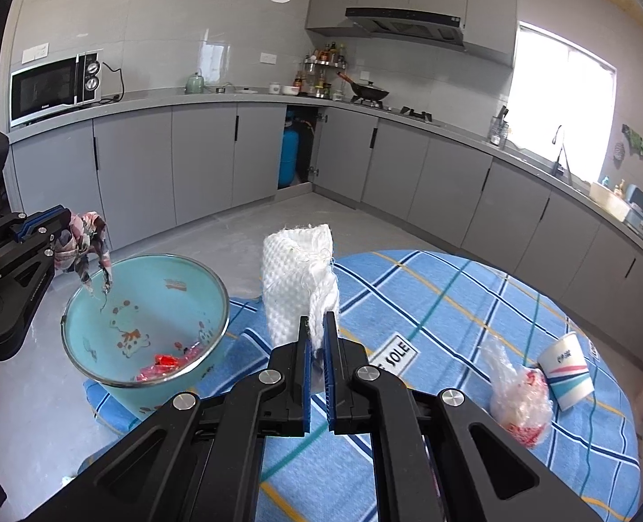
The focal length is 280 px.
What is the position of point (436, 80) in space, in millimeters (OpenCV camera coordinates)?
(990, -1506, 1808)

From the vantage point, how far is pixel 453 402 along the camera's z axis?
2.46 inches

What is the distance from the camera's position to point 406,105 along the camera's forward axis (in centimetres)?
204.7

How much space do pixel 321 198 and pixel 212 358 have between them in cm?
208.5

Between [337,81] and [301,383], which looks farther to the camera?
[337,81]

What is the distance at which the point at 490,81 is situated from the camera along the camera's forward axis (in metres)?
1.543

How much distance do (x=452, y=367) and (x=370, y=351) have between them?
10.0cm

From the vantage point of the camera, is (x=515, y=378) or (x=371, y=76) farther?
(x=371, y=76)

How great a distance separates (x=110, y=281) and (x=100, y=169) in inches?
42.06

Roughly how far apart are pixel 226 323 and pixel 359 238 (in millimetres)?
1561

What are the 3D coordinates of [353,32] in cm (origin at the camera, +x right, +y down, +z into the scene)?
(31.0, -207.3, 185.1)

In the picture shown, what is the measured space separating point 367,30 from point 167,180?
6.937 ft

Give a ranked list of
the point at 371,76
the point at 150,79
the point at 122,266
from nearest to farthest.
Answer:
the point at 122,266 → the point at 150,79 → the point at 371,76

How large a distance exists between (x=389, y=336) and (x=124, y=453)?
11.19 inches

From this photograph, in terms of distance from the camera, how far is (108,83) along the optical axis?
3.300 ft

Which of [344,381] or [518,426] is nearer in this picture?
[344,381]

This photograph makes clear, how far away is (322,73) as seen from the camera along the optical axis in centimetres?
225.8

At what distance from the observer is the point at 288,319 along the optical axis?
14.2 centimetres

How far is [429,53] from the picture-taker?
1725 mm

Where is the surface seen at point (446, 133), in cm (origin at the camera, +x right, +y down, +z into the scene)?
(80.5, -80.1, 149.0)

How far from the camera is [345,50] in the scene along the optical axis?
210.9 cm

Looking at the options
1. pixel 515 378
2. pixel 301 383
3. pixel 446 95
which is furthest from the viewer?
pixel 446 95

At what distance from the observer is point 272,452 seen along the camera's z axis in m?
0.166
